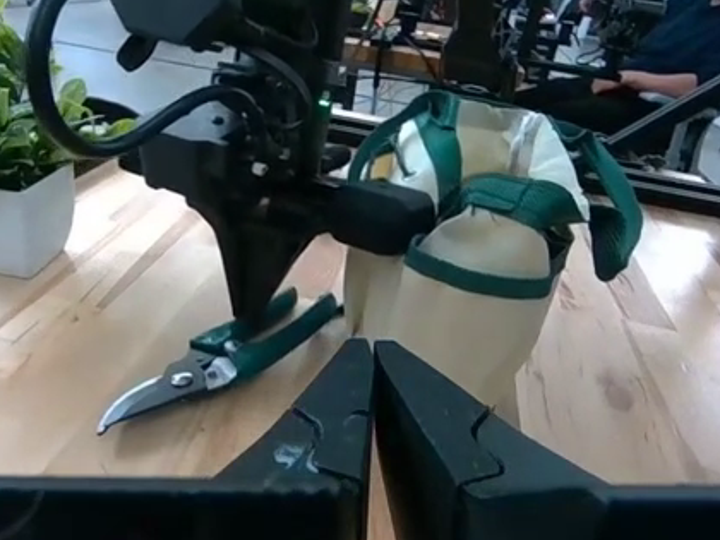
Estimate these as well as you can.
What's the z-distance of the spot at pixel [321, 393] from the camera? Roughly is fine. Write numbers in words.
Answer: Eight centimetres
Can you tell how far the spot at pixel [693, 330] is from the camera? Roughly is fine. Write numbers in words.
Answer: Forty-six centimetres
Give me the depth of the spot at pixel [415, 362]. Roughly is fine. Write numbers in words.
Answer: Nine centimetres
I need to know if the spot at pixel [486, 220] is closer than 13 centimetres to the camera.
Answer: No
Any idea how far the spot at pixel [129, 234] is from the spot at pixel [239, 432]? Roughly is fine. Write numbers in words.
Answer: Twenty-four centimetres
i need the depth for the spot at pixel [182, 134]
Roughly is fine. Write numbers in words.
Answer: Twenty-four centimetres
